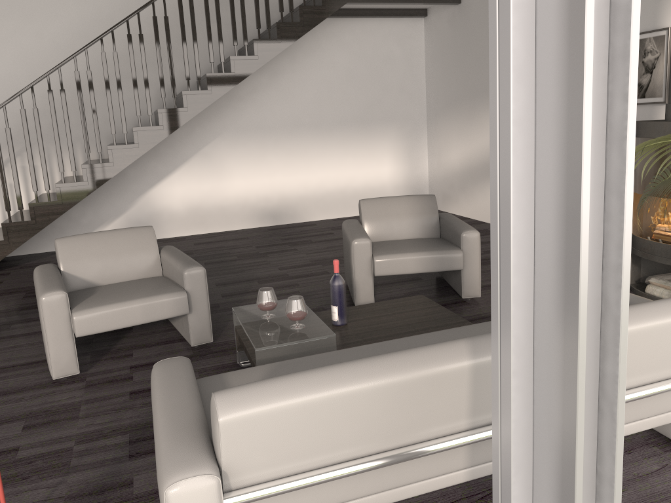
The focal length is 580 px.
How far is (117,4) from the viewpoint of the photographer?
22.4ft

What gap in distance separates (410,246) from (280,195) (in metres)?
3.81

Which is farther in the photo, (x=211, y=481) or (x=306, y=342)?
(x=306, y=342)

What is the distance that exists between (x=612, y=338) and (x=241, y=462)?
969mm

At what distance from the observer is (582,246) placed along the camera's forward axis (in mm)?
1052

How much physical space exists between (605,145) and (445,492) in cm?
156

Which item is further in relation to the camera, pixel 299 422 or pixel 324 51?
pixel 324 51

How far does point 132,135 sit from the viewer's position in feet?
23.3

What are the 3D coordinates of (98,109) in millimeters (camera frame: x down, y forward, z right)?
(-1435, 6941, -2832)

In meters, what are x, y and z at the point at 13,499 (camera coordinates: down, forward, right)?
(1.06, 2.27, -1.26)

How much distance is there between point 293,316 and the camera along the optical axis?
2.90 metres

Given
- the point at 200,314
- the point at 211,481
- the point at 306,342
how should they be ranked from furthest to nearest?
the point at 200,314, the point at 306,342, the point at 211,481

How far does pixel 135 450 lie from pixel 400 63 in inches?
263

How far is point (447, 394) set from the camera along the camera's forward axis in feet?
5.53

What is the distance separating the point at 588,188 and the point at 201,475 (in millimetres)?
1125

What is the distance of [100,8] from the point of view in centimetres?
678

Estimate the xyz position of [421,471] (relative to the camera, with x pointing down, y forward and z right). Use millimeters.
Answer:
(758, 1811, 269)

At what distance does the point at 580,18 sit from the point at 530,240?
0.42 meters

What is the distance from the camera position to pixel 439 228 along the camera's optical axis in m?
4.77

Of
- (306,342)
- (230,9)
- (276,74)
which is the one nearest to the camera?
(306,342)

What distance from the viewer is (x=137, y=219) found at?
7.29m

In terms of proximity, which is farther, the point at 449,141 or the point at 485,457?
the point at 449,141

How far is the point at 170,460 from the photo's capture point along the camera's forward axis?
1516 millimetres
